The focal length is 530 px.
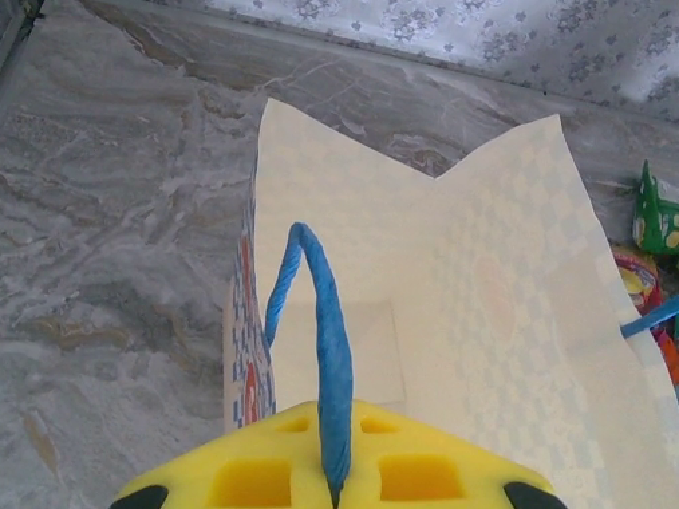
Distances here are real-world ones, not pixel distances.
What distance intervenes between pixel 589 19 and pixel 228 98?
1.349 feet

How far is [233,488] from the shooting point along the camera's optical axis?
7.1 cm

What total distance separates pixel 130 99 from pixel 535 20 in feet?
1.479

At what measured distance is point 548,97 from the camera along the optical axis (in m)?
0.658

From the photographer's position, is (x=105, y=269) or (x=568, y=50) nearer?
(x=105, y=269)

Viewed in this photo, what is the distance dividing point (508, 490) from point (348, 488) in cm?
1.8

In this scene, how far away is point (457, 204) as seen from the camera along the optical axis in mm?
303

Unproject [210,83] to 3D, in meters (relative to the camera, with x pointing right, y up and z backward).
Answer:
(-0.136, 0.180, -0.542)

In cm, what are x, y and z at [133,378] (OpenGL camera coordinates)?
(-16.3, -9.7, -41.2)

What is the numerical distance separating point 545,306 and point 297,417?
213mm

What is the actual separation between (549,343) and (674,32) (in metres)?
0.521

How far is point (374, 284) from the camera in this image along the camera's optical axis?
0.395 m

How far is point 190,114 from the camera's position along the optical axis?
52.1cm

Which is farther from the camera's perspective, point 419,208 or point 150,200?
point 150,200

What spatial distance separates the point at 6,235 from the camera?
0.430 meters

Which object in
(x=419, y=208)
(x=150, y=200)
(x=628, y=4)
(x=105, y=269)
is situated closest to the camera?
(x=419, y=208)

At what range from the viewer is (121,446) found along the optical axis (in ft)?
1.284

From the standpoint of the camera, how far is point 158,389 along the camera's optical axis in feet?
1.358

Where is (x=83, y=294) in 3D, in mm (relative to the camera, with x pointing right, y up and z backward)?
(-211, -33, -427)

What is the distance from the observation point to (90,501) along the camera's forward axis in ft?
1.225

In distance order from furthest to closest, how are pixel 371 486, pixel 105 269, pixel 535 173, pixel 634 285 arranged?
pixel 634 285, pixel 105 269, pixel 535 173, pixel 371 486

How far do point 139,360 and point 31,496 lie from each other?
114 millimetres
